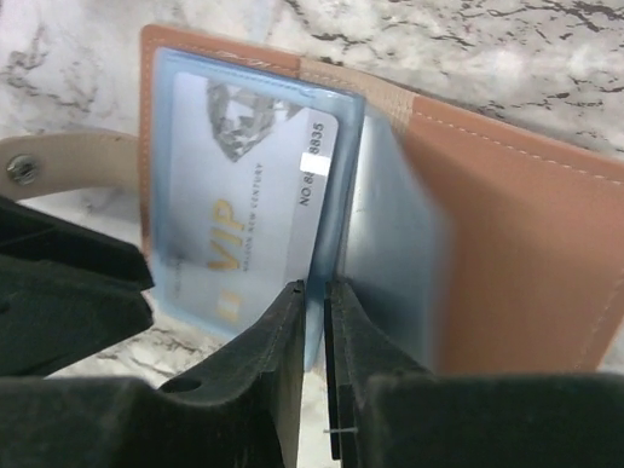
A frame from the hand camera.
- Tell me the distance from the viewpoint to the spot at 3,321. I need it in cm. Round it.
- roughly 13cm
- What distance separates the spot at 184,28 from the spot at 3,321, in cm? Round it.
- roughly 10cm
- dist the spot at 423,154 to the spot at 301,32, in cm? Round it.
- roughly 5cm
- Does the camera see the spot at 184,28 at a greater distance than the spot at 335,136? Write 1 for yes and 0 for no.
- 1
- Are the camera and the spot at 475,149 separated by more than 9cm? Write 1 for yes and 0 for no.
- 1
